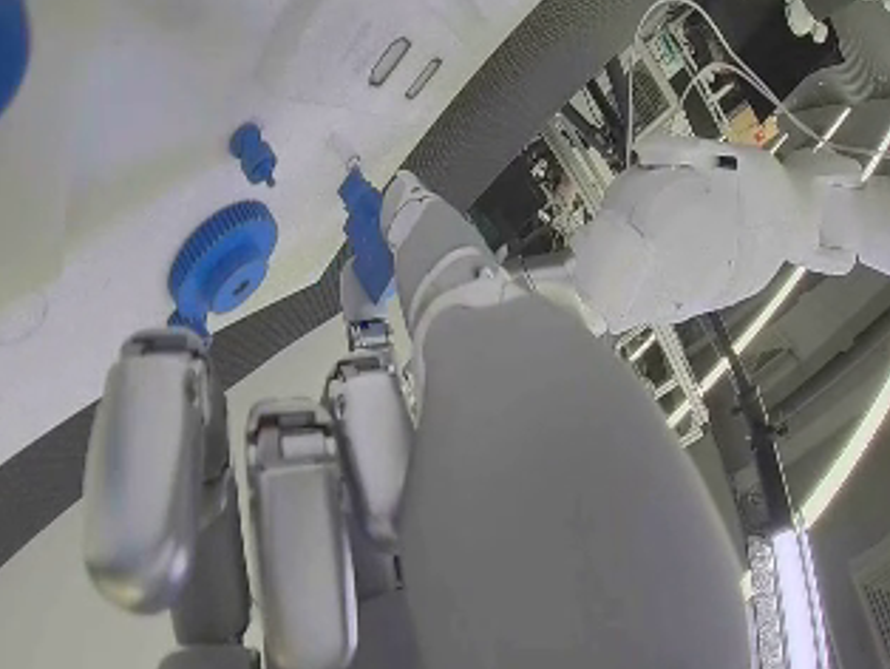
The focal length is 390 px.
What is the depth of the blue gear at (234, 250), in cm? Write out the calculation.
Physical size ≈ 6.1 cm
Opposite edges: (173, 312), (270, 215)
Apparent size = √((270 − 173)² + (312 − 215)²) = 137 px
Distance from the camera = focal length × physical size / apparent size = 390 × 6.1 / 137 = 17.4 cm
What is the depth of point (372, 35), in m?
0.132
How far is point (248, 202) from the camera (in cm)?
16.2
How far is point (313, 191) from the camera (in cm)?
21.3
